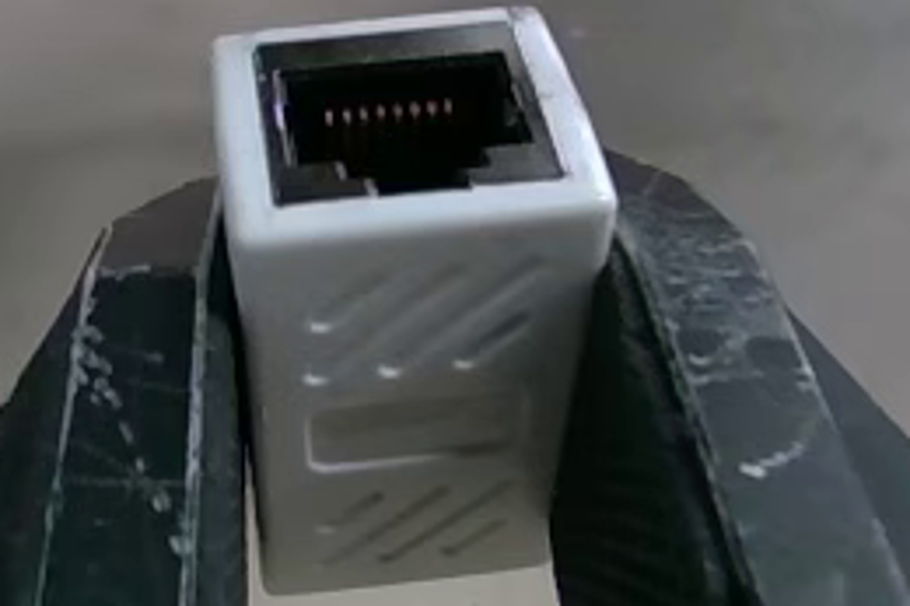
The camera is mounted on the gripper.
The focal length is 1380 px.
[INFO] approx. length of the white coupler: 3.7 centimetres
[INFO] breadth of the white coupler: 2.0 centimetres
